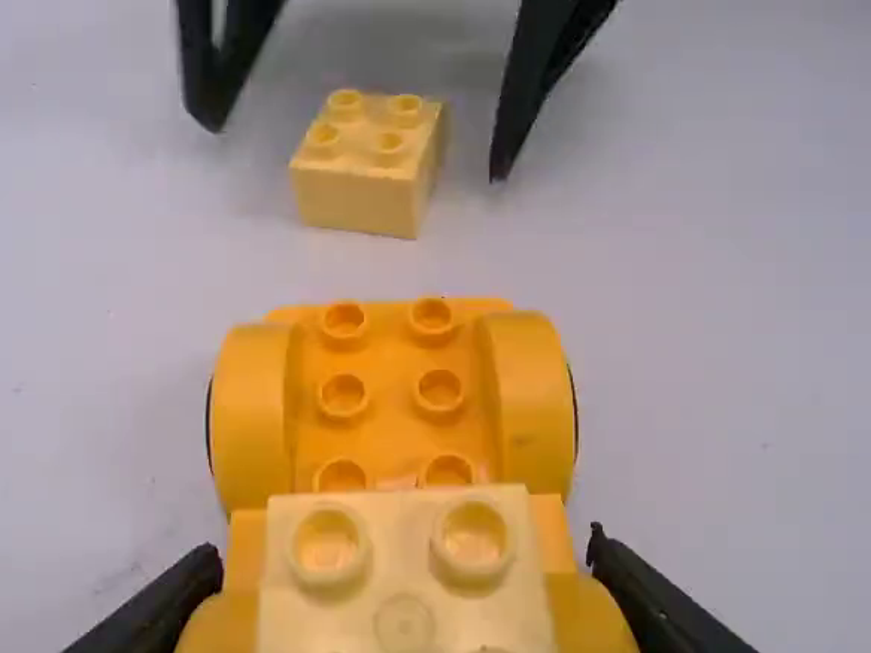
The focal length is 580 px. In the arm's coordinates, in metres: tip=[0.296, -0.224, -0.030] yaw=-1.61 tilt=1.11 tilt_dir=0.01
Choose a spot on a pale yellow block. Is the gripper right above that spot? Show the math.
Pale yellow block: at (407, 598)
Going straight down, the gripper lands at: (409, 574)
Offset right in the image ≈ 0.002 m
Offset up in the image ≈ -0.012 m
Image right, in the arm's axes = (cos(yaw), sin(yaw)) = (cos(-1.61), sin(-1.61)) = (-0.039, -0.999)
Image up, in the arm's axes = (-sin(yaw), cos(yaw)) = (0.999, -0.039)
Move = offset right × image right + offset up × image up = 0.002 × (-0.039, -0.999) + (-0.012) × (0.999, -0.039) = (-0.012, -0.002) m
Goal = tip + move = (0.296, -0.224) + (-0.012, -0.002) = (0.284, -0.226) m
Distance to move = √((-0.012)² + (-0.002)²) = 0.012 m
Lined up (within 0.02 m)? 0.012 < 0.02, so yes
